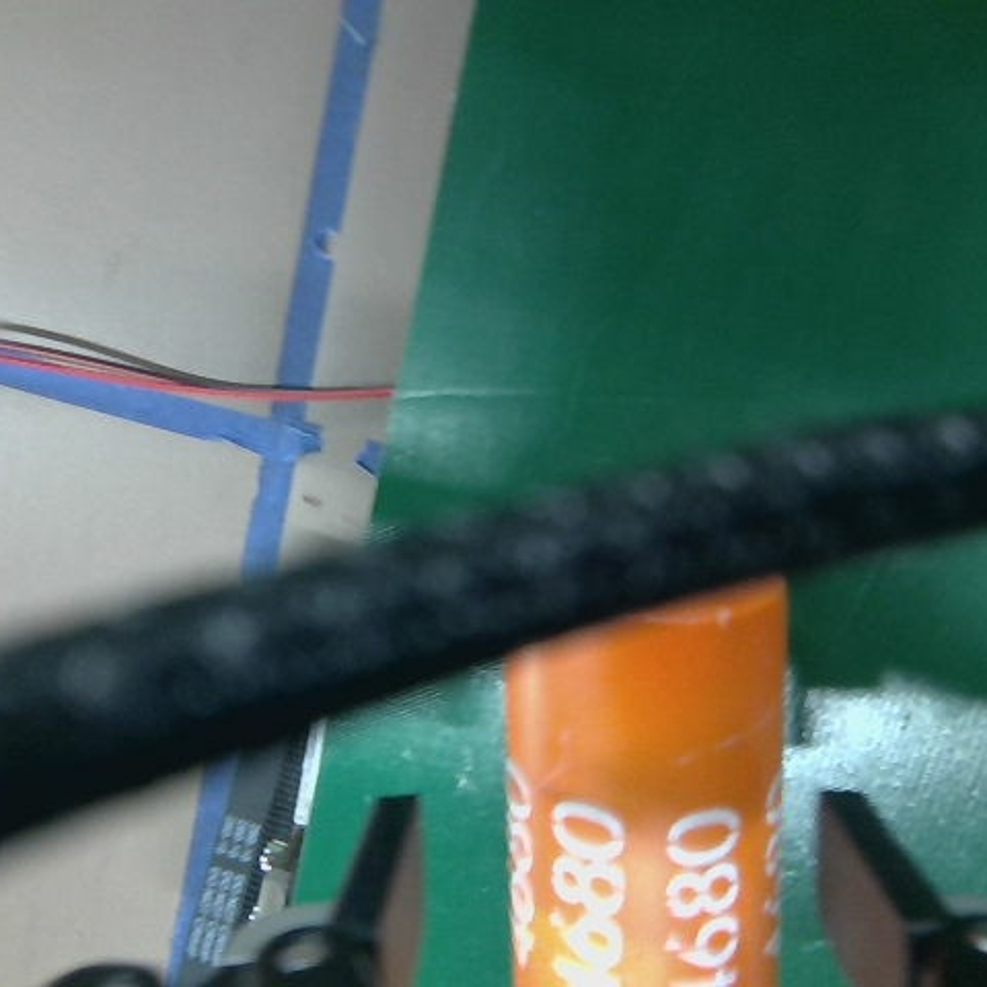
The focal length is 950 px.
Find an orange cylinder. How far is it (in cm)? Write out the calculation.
Position in the image: (646, 714)
Edges: (508, 783), (778, 783)
Apparent size = 778 - 508 = 270 px
Actual size ~ 4.2 cm
Distance from the camera = focal length * actual size / apparent size = 950 * 4.2 / 270 = 14.8 cm
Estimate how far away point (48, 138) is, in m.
0.25
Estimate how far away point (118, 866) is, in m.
0.29
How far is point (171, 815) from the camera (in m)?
0.28
